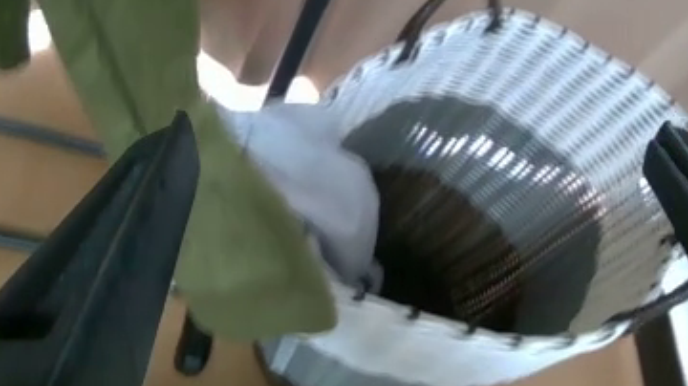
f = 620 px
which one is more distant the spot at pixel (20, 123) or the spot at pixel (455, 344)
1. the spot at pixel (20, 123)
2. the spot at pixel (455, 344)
1.

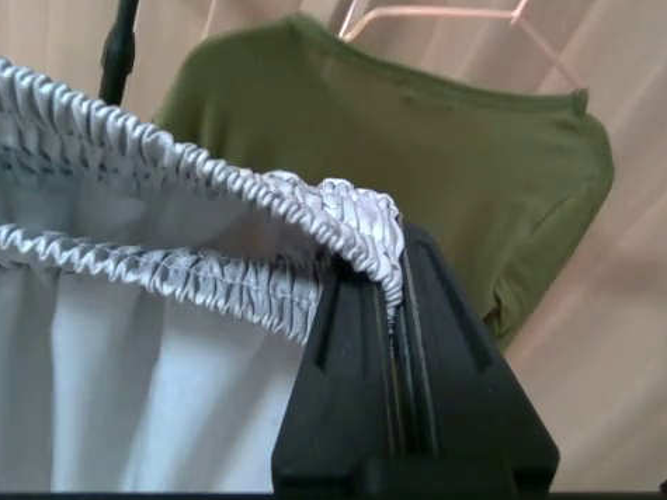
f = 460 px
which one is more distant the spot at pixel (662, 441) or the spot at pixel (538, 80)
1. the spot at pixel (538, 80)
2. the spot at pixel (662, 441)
2.

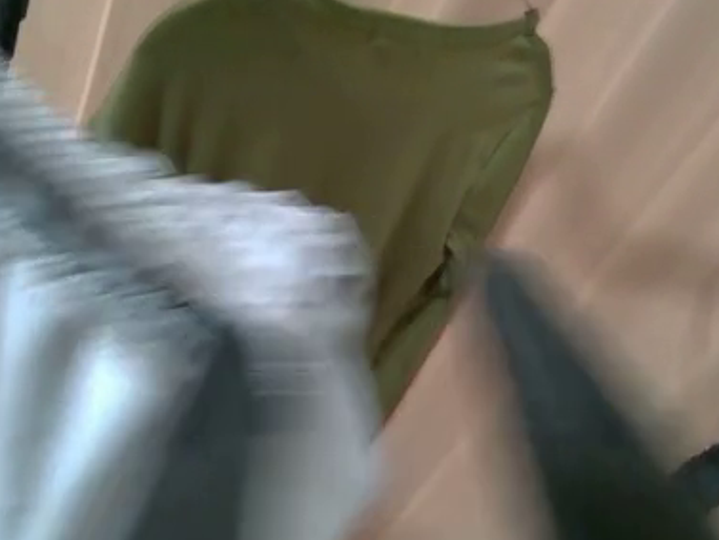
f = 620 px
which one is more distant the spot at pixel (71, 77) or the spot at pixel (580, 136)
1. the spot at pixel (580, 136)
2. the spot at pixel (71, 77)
2.

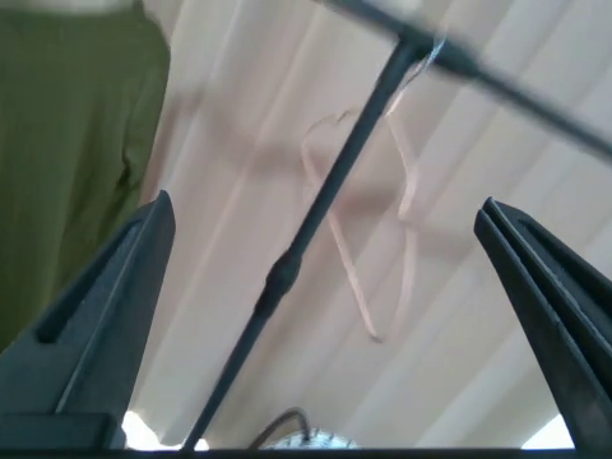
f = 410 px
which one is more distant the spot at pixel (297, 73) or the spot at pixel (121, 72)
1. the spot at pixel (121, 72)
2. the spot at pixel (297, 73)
2.

